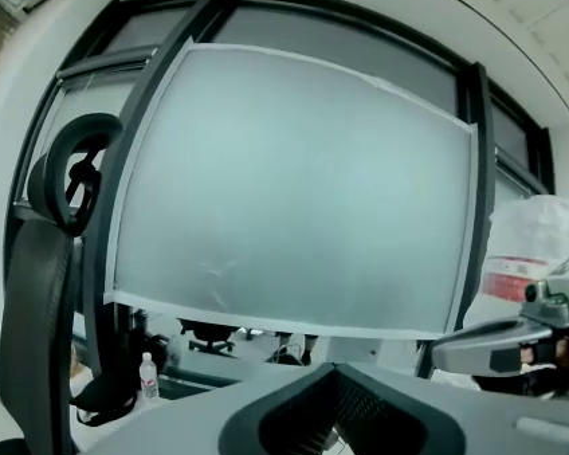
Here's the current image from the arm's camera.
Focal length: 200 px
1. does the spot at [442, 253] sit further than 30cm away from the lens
yes
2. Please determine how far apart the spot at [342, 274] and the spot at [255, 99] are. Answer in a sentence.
As the crow flies, the spot at [342, 274] to the spot at [255, 99] is 83.8cm.
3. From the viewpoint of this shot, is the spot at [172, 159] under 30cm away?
no
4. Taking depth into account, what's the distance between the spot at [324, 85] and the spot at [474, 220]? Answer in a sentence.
The spot at [324, 85] and the spot at [474, 220] sit about 100.4cm from each other.
